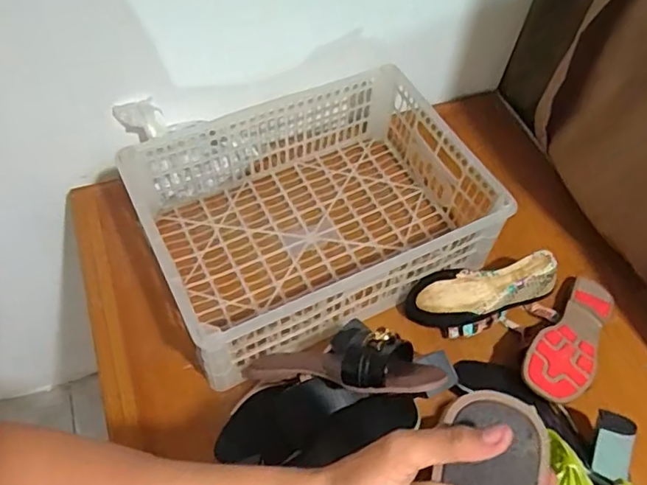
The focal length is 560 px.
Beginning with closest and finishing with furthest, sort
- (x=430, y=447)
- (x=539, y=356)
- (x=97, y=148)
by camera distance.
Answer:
1. (x=430, y=447)
2. (x=539, y=356)
3. (x=97, y=148)

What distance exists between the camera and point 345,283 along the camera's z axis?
655 millimetres

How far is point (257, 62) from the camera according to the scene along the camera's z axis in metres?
0.844

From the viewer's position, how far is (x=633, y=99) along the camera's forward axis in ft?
2.394

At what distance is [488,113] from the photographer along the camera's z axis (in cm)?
102.9

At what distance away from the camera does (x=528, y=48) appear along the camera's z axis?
98.3 cm

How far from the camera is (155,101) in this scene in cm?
84.0

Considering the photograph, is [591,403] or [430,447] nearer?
[430,447]

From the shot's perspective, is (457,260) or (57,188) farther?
(57,188)

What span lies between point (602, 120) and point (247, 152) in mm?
525

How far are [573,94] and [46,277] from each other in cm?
90.8

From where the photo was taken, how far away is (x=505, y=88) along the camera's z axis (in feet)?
3.512

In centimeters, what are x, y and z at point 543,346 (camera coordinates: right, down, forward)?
(27.2, 12.9, 69.0)

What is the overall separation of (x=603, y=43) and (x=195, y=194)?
613 mm

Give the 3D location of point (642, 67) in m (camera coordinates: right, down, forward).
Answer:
(0.399, -0.219, 0.698)

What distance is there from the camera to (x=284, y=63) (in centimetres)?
85.7

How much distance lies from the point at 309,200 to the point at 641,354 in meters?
0.522

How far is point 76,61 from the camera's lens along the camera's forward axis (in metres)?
0.764

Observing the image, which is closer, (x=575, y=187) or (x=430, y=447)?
(x=430, y=447)

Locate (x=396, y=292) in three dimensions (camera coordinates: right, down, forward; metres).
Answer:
(0.102, 0.070, 0.776)

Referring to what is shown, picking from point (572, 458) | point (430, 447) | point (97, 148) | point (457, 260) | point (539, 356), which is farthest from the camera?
point (97, 148)

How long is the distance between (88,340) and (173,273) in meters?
0.471

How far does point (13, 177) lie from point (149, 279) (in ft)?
0.963
